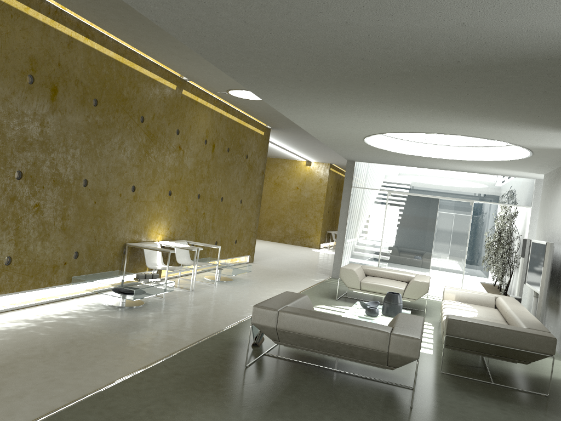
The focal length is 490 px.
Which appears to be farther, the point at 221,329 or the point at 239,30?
the point at 221,329

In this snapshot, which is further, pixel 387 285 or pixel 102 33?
pixel 387 285

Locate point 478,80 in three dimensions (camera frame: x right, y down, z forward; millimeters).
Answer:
(1595, -1046, 3924)

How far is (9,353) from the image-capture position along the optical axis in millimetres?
3994

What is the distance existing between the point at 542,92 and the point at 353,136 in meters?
3.68

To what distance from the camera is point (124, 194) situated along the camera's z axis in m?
6.78

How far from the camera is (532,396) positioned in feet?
15.3

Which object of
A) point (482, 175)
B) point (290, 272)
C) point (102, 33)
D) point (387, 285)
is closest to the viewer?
point (102, 33)

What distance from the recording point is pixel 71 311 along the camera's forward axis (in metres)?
5.50

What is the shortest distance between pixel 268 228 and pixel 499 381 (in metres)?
14.5

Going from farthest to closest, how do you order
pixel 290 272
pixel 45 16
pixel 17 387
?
1. pixel 290 272
2. pixel 45 16
3. pixel 17 387

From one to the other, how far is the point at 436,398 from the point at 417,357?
612 mm

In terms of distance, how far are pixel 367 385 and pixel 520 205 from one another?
717 cm

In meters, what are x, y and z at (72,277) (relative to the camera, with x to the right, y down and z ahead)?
(-2.57, 0.83, 6.00)

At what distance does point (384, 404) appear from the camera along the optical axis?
13.0ft

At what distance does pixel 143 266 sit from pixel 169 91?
2722mm

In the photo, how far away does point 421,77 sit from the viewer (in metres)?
4.04

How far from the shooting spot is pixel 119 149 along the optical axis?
21.5 ft

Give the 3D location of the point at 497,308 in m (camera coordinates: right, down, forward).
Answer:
(3.20, 1.45, 7.17)

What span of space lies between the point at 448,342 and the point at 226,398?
2582mm

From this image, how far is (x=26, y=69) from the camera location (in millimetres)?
4975

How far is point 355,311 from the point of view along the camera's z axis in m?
6.60

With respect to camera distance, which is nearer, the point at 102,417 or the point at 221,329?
the point at 102,417
